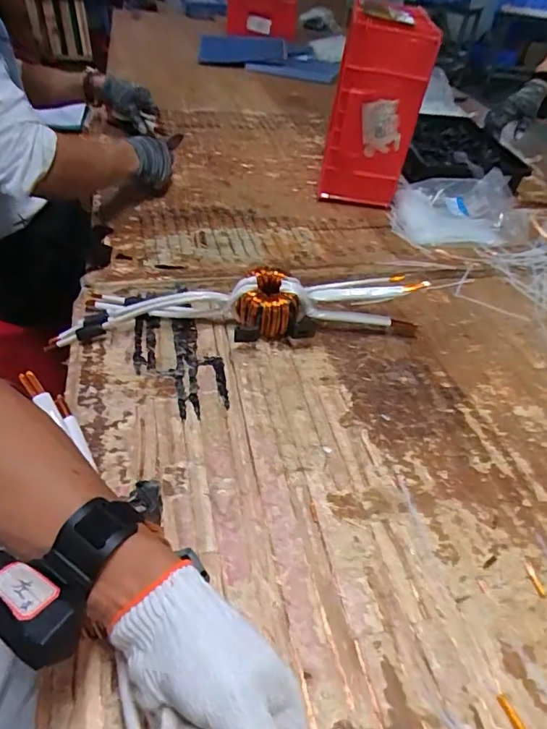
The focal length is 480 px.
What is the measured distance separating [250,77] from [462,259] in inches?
41.42

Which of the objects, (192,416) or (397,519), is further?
(192,416)

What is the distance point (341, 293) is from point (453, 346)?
0.174 m

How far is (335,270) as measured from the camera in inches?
30.35

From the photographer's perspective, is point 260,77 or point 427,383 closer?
point 427,383

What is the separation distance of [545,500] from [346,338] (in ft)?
0.970

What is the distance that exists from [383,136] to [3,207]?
0.651 metres

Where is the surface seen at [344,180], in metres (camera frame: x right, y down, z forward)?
(0.130, -0.336, 0.872)

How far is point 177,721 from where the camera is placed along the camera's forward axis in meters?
0.251

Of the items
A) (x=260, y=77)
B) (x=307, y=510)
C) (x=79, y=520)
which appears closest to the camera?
(x=79, y=520)

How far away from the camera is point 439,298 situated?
2.402 ft

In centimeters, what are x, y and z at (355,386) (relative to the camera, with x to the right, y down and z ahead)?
(9.9, 2.7, 57.9)

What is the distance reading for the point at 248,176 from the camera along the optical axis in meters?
0.987

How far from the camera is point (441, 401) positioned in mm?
575

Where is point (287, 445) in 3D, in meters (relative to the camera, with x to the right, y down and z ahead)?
(0.015, 0.086, 0.505)

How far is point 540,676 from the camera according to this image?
367mm

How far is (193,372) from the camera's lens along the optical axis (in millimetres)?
569

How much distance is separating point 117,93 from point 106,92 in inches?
1.89

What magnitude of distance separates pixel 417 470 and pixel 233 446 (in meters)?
0.192

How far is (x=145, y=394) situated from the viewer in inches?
21.09

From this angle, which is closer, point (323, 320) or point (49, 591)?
point (49, 591)

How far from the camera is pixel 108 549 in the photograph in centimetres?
28.9

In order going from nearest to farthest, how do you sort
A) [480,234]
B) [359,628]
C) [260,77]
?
[359,628], [480,234], [260,77]
